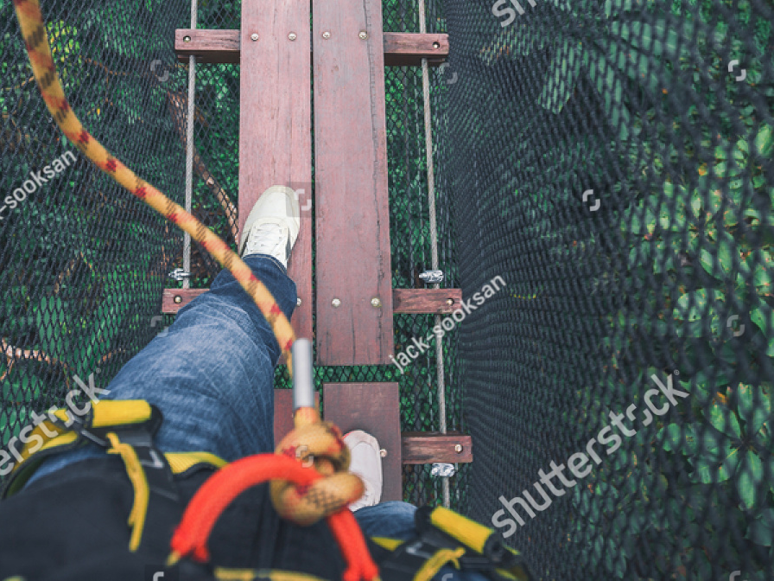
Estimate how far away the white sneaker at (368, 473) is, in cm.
113.7
